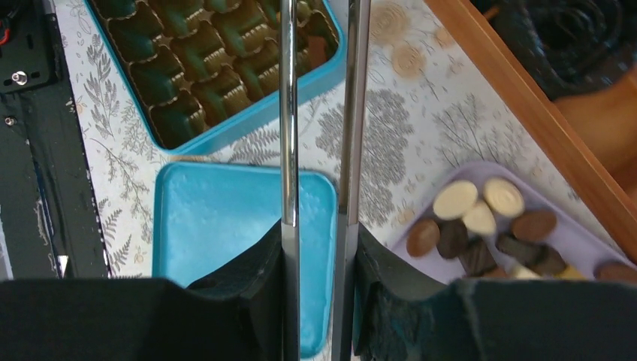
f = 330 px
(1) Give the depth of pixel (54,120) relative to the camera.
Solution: Pixel (54,120) sits about 35.0 cm away.
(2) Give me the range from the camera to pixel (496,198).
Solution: It's 27.7 cm away.
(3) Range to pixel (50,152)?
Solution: I'd say 35.3 cm.
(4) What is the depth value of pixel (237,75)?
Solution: I'd estimate 29.1 cm.
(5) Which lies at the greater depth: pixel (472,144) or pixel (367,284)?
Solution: I think pixel (472,144).
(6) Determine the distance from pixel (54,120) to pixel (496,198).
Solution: Best guess: 45.4 cm.
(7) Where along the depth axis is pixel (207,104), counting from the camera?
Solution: Pixel (207,104) sits about 28.4 cm away.
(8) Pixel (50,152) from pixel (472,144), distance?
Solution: 43.7 cm or so.
